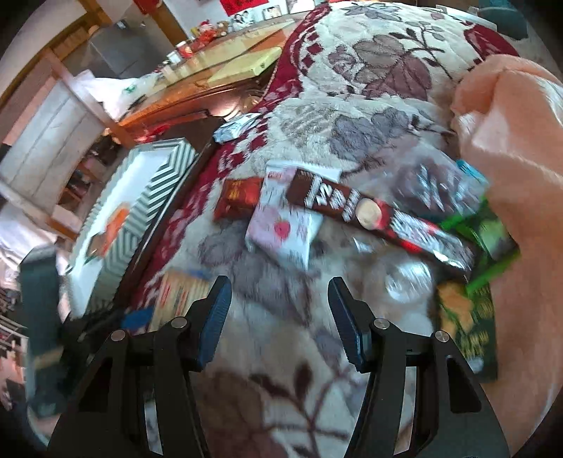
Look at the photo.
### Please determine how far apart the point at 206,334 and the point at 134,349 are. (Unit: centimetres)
~3.1 centimetres

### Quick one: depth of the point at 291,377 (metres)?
~0.135 metres

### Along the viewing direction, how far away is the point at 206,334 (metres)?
~0.074 metres

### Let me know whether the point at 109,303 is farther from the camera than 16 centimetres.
yes

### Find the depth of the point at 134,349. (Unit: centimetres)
~6.1 centimetres

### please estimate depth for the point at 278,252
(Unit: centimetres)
~15.5 centimetres

